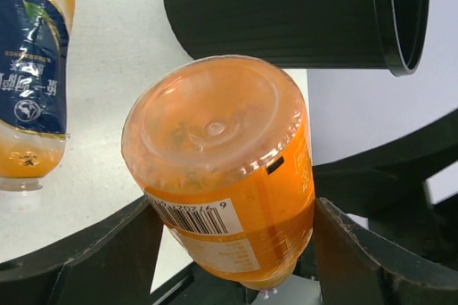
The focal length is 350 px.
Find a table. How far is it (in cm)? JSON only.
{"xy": [103, 123], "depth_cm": 37.4}
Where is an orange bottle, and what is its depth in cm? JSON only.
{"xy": [219, 159], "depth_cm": 9.9}
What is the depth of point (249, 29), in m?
0.384
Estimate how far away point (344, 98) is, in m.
0.800
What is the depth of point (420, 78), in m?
0.706
